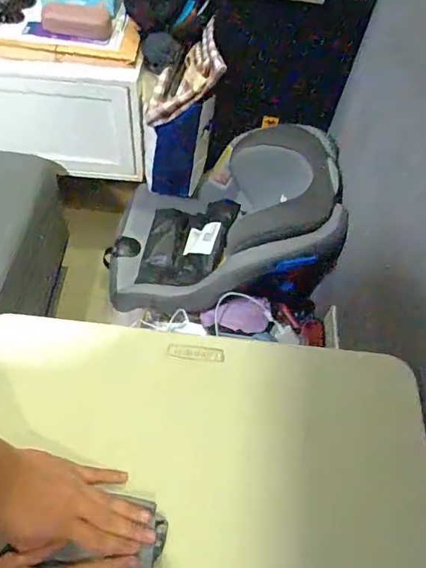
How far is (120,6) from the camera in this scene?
109.7 cm

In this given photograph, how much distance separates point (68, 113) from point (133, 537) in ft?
3.295

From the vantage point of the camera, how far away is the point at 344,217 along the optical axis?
1.040 metres

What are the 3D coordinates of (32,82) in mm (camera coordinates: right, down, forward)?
(-440, -494, 1096)

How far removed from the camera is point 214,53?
1.042 meters

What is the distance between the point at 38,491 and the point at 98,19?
1009mm

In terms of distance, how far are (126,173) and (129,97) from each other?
0.269 meters

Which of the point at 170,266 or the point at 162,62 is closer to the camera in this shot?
the point at 162,62

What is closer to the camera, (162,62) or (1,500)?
(1,500)

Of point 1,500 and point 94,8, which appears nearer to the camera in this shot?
point 1,500

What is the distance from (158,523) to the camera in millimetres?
528

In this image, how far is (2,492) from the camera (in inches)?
18.72

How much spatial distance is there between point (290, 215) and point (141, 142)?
439mm

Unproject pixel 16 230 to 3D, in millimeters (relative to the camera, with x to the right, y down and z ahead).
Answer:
(-614, -172, 1433)

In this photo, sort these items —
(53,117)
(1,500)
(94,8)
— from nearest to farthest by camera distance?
(1,500)
(94,8)
(53,117)

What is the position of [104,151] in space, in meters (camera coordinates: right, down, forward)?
(-0.302, -0.369, 1.266)

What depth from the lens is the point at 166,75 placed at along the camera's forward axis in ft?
3.733

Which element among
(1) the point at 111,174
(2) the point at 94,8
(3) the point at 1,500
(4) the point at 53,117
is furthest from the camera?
(1) the point at 111,174

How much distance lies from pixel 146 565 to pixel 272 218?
0.765 m

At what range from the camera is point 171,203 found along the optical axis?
1.402 metres

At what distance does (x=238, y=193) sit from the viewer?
4.372ft

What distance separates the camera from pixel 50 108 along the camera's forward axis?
1156mm

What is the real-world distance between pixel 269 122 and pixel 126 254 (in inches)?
21.49
